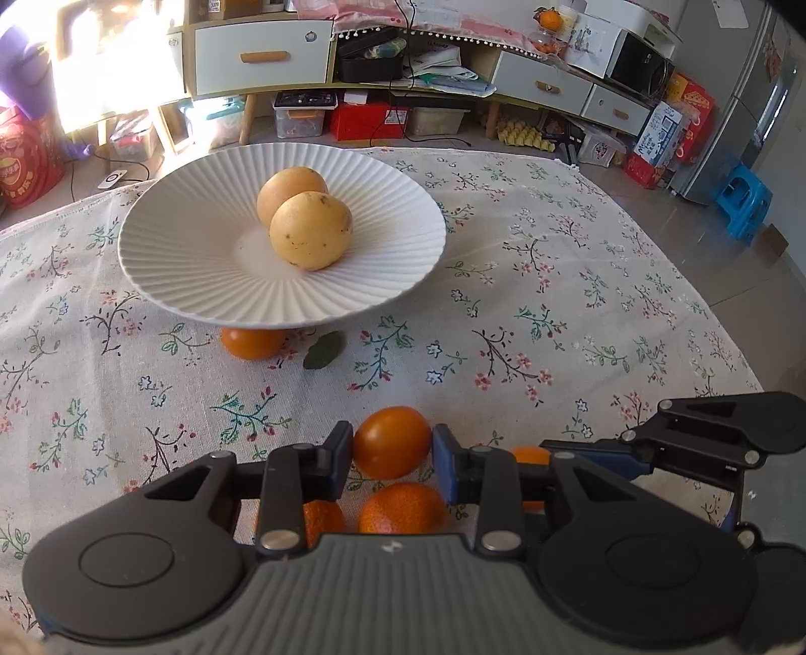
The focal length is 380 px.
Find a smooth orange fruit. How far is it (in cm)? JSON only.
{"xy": [392, 449], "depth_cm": 14.3}
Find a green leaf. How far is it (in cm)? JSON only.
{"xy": [325, 350], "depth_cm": 21.3}
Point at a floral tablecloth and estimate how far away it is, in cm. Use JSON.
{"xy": [554, 303], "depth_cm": 26.9}
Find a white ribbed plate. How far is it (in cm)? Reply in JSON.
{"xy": [166, 262], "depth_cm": 18.9}
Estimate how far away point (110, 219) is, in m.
0.24
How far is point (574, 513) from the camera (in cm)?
6.5
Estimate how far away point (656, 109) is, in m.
1.18
